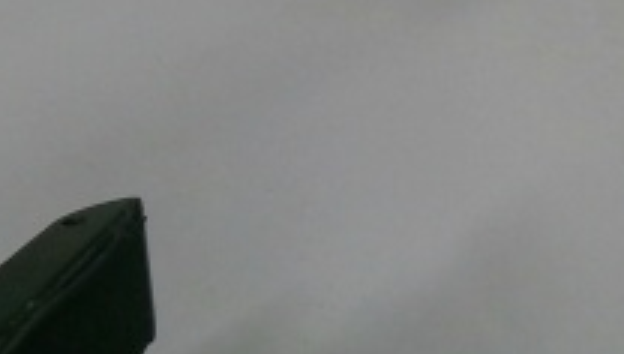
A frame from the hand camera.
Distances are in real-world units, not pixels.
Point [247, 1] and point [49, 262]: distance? 12.6 centimeters.
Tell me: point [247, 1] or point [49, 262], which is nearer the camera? Point [49, 262].
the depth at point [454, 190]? 15.1 centimeters.
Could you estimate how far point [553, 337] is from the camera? 13.1 centimeters.
